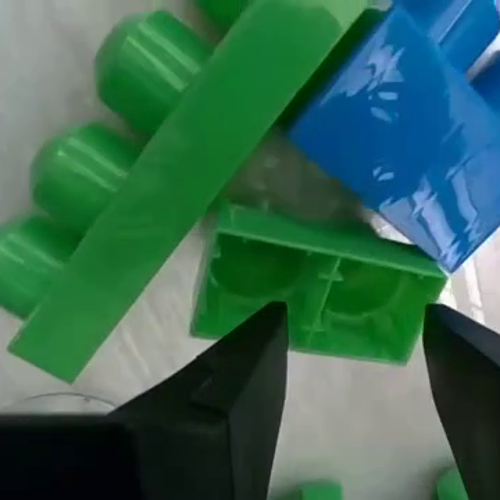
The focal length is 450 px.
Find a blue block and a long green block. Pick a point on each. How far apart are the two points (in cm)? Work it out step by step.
Blue block: at (399, 129), depth ~ 10.8 cm
Long green block: at (279, 42), depth ~ 9.4 cm
Gap in the image plane ~ 3.1 cm
Depth gap = 10.8 - 9.4 = 1.4 cm
Distance = sqrt(gap in the image plane**2 + depth gap**2) = sqrt(3.1**2 + 1.4**2) = 3.4 cm
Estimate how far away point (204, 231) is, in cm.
14.5
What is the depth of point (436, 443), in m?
0.211
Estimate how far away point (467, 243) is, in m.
0.125
